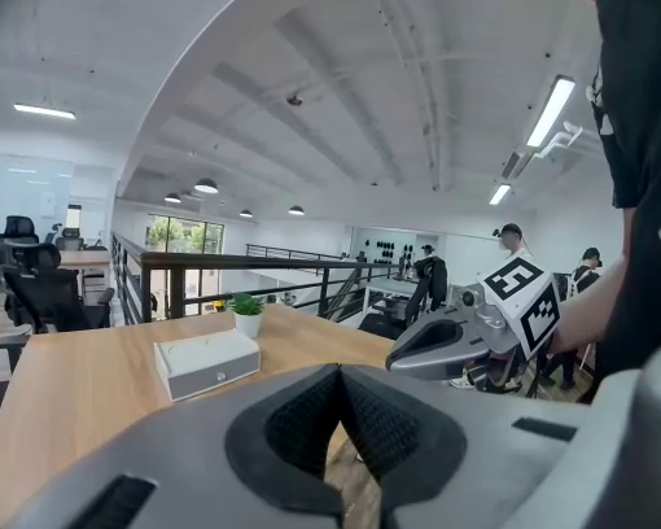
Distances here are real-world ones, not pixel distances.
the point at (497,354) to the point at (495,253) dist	6.6m
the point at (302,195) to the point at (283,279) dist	3.0m
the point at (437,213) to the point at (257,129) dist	5.4m
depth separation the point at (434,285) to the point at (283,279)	4.2m
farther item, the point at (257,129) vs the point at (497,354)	The point at (257,129)
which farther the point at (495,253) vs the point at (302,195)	The point at (302,195)
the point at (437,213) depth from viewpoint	5.4m
